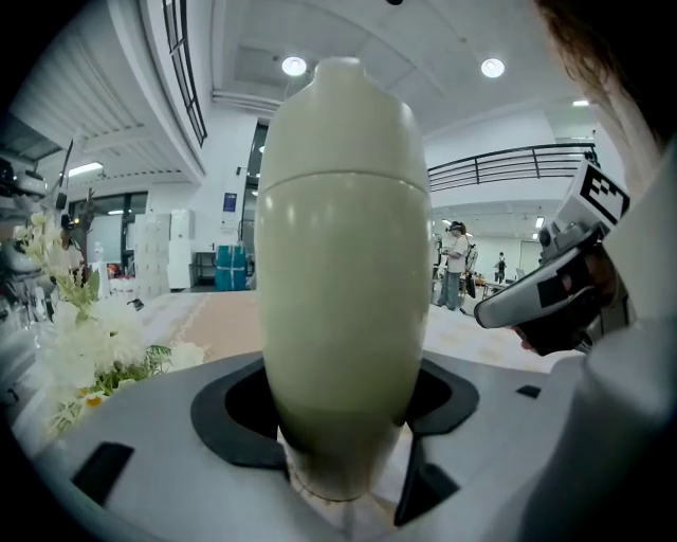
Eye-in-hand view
[request] Less than 0.3 feet from the camera: is that where the cream bottle located at (341,317) is? (Y/N)
[reply] Y
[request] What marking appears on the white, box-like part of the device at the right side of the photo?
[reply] It bears a black-and-white pattern of square blocks, resembling a fiducial marker.
[request] Could you estimate how far the spot at (214,183) is from the camera, in feet? Round it. Say it as you would aloud.
[reply] Ten feet
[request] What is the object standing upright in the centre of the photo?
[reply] It is a smooth, pale bottle-shaped container.
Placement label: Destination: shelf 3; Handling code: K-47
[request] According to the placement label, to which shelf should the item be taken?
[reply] Shelf 3
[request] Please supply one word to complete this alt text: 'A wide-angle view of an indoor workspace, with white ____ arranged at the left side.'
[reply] Flowers
